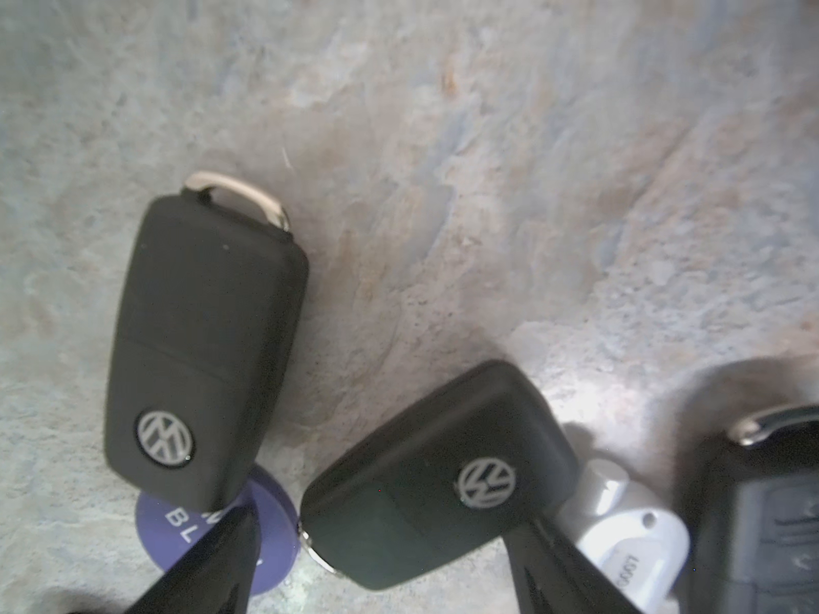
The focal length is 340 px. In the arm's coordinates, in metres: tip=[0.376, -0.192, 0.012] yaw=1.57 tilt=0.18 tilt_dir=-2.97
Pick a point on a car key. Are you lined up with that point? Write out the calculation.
Car key: pixel (439, 479)
Going straight down, the gripper lands at: (387, 515)
Error right in the picture ≈ 0.011 m
Error up in the picture ≈ 0.026 m
Picture right, in the arm's axes = (cos(yaw), sin(yaw)) = (cos(1.57), sin(1.57)) = (0.001, 1.000)
Picture up, in the arm's axes = (-sin(yaw), cos(yaw)) = (-1.000, 0.001)
Move = error right · picture right + error up · picture up = 0.011 · (0.001, 1.000) + 0.026 · (-1.000, 0.001) = (-0.026, 0.011) m
Goal = tip + move = (0.376, -0.192) + (-0.026, 0.011) = (0.350, -0.181) m
Distance to move = √((-0.026)² + 0.011²) = 0.028 m
Lined up (within 0.02 m)? 0.028 ≥ 0.02, so no
